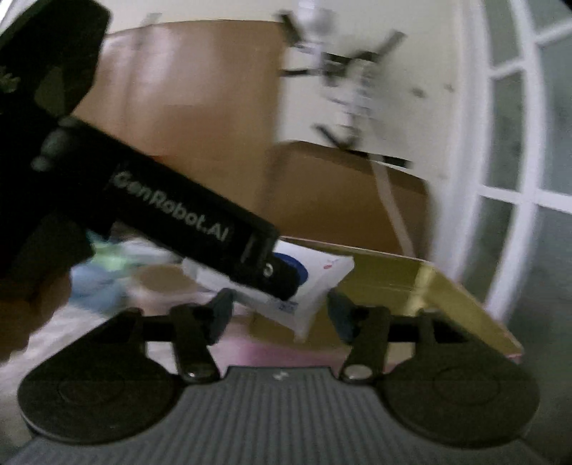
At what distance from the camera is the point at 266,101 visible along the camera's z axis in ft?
1.63

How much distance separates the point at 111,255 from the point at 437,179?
24.80 inches

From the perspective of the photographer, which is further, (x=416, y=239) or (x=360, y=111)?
(x=416, y=239)

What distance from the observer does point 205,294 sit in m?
0.26

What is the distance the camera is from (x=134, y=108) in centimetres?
52.6

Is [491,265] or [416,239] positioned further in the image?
[416,239]

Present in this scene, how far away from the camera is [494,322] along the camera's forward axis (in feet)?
0.81

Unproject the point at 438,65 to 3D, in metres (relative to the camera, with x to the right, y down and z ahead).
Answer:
(0.361, -0.378, 0.440)

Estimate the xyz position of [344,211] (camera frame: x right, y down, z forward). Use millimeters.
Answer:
(124, -37, 513)

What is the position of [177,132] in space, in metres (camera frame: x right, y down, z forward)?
(-0.231, -0.217, 0.532)

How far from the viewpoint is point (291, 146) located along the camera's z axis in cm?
51.5

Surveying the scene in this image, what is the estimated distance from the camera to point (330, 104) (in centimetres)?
49.3

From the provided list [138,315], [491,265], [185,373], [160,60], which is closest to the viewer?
[185,373]

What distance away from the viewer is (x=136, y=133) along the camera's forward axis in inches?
21.35

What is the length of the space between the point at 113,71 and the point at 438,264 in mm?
943

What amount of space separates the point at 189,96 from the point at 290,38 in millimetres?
253

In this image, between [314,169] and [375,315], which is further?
[314,169]

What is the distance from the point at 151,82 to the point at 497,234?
822 mm

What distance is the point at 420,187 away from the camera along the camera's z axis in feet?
1.60

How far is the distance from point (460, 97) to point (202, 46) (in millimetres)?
600

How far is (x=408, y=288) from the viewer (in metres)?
0.45

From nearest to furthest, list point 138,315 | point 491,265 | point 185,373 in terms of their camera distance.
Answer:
1. point 185,373
2. point 138,315
3. point 491,265

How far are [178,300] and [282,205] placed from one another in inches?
13.28
